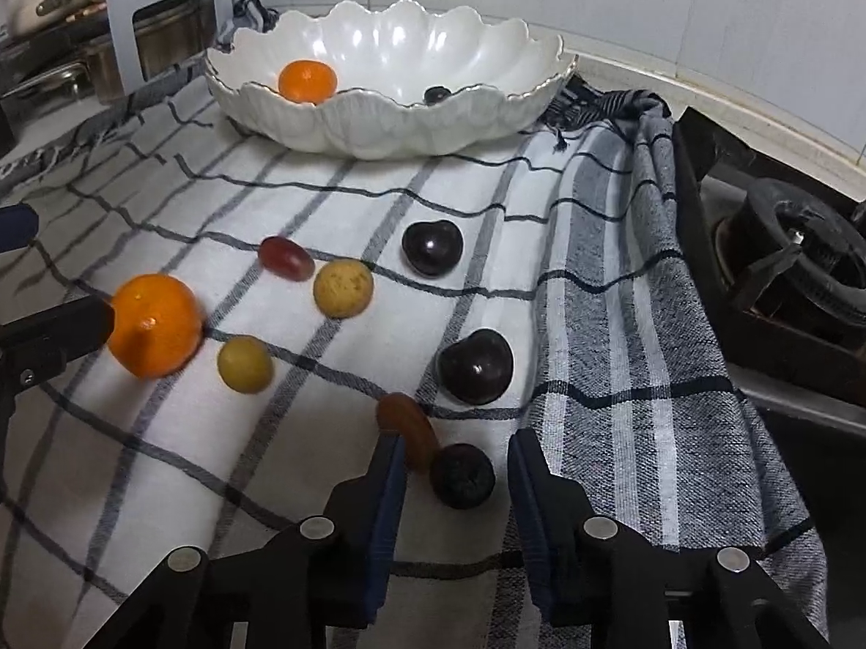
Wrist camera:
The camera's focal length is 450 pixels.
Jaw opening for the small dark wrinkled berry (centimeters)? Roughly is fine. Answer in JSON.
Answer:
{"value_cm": 2}
